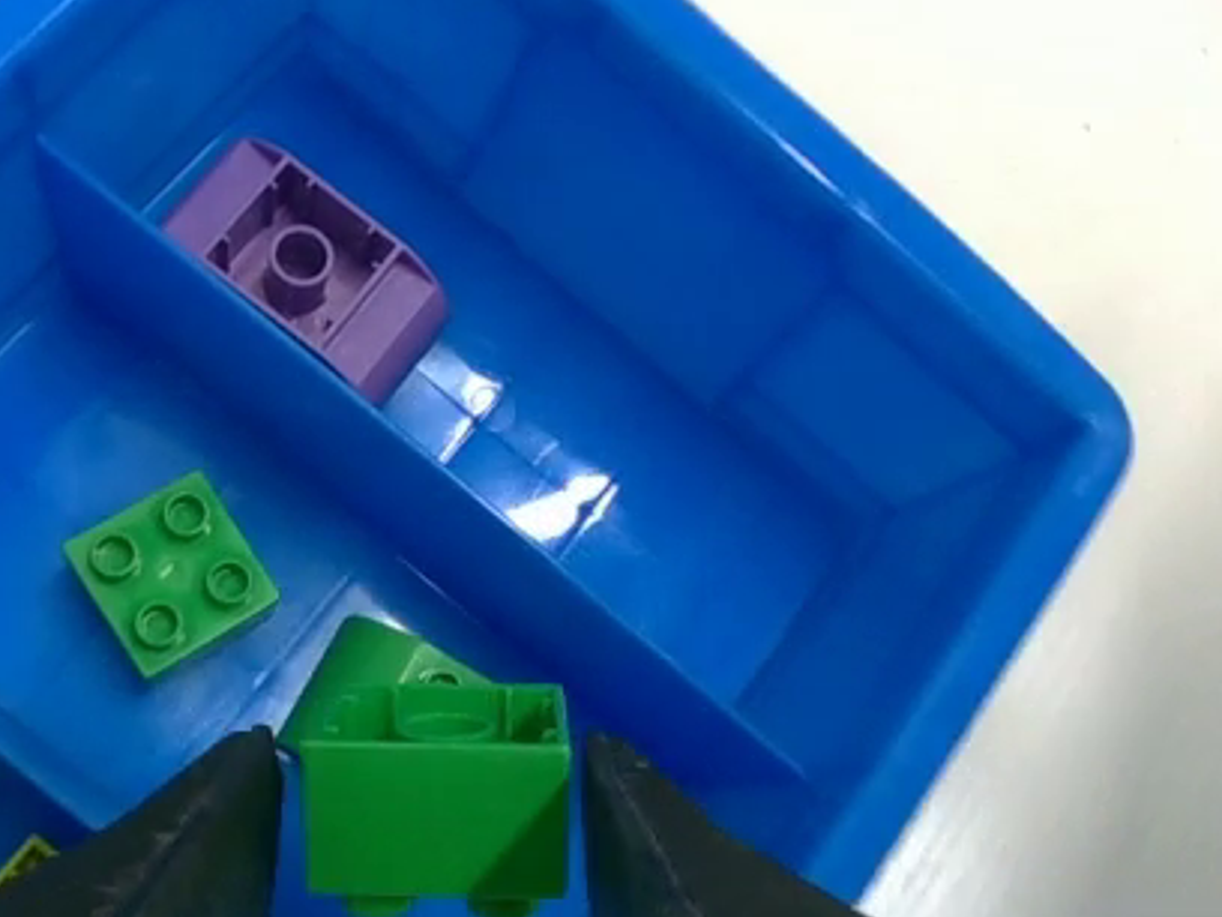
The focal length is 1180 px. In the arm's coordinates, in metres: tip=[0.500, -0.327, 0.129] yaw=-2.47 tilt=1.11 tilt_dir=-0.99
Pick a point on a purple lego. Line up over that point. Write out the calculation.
Purple lego: at (304, 253)
Going straight down, the gripper lands at: (425, 758)
Error right in the picture ≈ -0.016 m
Error up in the picture ≈ 0.117 m
Picture right, in the arm's axes = (cos(yaw), sin(yaw)) = (cos(-2.47), sin(-2.47)) = (-0.783, -0.622)
Picture up, in the arm's axes = (-sin(yaw), cos(yaw)) = (0.622, -0.783)
Move = error right × picture right + error up × picture up = -0.016 × (-0.783, -0.622) + 0.117 × (0.622, -0.783) = (0.085, -0.082) m
Target = tip + move = (0.500, -0.327) + (0.085, -0.082) = (0.585, -0.409) m
Length of the move = √(0.085² + (-0.082)²) = 0.118 m
Already lined up (within 0.02 m)? 0.118 ≥ 0.02, so no
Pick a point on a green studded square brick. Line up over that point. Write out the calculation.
Green studded square brick: at (172, 573)
Going straight down, the gripper lands at: (425, 758)
Error right in the picture ≈ -0.039 m
Error up in the picture ≈ 0.045 m
Picture right, in the arm's axes = (cos(yaw), sin(yaw)) = (cos(-2.47), sin(-2.47)) = (-0.783, -0.622)
Picture up, in the arm's axes = (-sin(yaw), cos(yaw)) = (0.622, -0.783)
Move = error right × picture right + error up × picture up = -0.039 × (-0.783, -0.622) + 0.045 × (0.622, -0.783) = (0.059, -0.011) m
Target = tip + move = (0.500, -0.327) + (0.059, -0.011) = (0.559, -0.338) m
Length of the move = √(0.059² + (-0.011)²) = 0.060 m
Already lined up (within 0.02 m)? 0.060 ≥ 0.02, so no
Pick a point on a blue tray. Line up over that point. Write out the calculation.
Blue tray: at (738, 462)
Going straight down, the gripper lands at: (425, 758)
Error right in the picture ≈ 0.093 m
Error up in the picture ≈ 0.085 m
Picture right, in the arm's axes = (cos(yaw), sin(yaw)) = (cos(-2.47), sin(-2.47)) = (-0.783, -0.622)
Picture up, in the arm's axes = (-sin(yaw), cos(yaw)) = (0.622, -0.783)
Move = error right × picture right + error up × picture up = 0.093 × (-0.783, -0.622) + 0.085 × (0.622, -0.783) = (-0.020, -0.124) m
Target = tip + move = (0.500, -0.327) + (-0.020, -0.124) = (0.480, -0.451) m
Length of the move = √((-0.020)² + (-0.124)²) = 0.126 m
Already lined up (within 0.02 m)? 0.126 ≥ 0.02, so no
